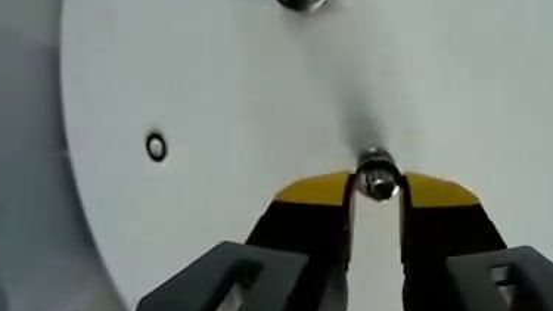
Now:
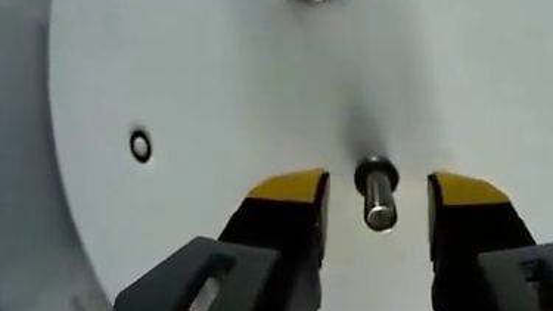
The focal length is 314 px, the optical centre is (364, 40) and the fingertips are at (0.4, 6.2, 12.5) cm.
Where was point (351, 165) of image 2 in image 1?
[353, 163]
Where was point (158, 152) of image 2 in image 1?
[174, 152]
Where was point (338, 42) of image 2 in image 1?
[329, 49]
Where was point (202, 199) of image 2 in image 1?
[216, 193]
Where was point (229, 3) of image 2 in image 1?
[233, 17]
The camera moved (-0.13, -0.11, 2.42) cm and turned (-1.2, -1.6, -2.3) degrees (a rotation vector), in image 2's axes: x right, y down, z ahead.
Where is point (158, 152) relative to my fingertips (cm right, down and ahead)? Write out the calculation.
Match in image 1: (174, 152)
Lens distortion: too large to triangulate
Depth ≈ 13.9 cm
Right of the camera ≈ -11.5 cm
Down from the camera ≈ 6.3 cm
From the fingertips = (right, down, depth) − fingertips = (-11.5, 6.3, 13.9) − (0.4, 6.2, 12.5) = (-11.9, 0.1, 1.4) cm
Would the fingertips close on that exact spot? no
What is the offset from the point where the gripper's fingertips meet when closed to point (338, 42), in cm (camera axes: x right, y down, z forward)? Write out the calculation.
Match in image 1: (329, 49)
Lens distortion: small
With the camera's turn undone = (329, 49) rotated by (1.2, 1.6, 2.3) degrees = (338, 41)
Shift in y = 41 − 42 = -1 px, too small to triangulate
Depth ≈ 15.0 cm
Right of the camera = (x − centre x) × depth / focal length = (338 − 364) × 15.0 / 314 = -1.2 cm
Down from the camera = (y − centre y) × depth / focal length = (42 − 40) × 15.0 / 314 = 0.1 cm
From the fingertips = (right, down, depth) − fingertips = (-1.2, 0.1, 15.0) − (0.4, 6.2, 12.5) = (-1.6, -6.1, 2.5) cm
Would the fingertips close on that exact spot? no
